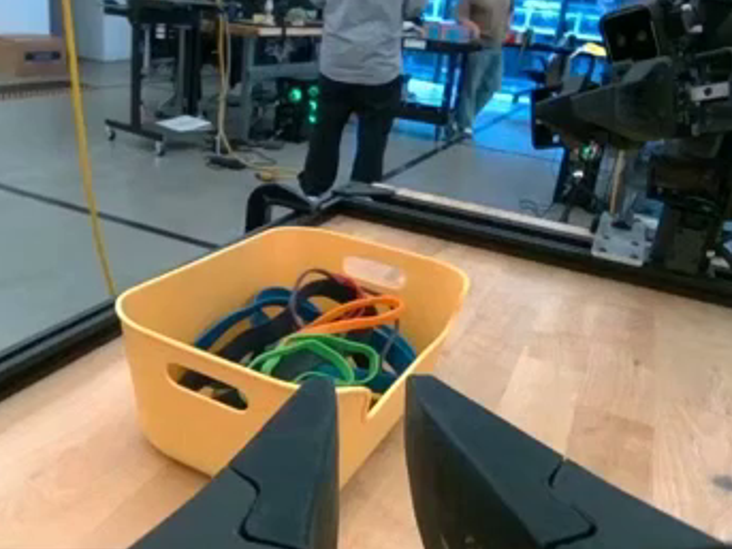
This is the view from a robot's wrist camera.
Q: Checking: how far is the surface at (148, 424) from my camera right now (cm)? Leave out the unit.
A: 34
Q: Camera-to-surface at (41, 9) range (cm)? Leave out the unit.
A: 582
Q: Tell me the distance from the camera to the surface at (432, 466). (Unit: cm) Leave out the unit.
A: 9
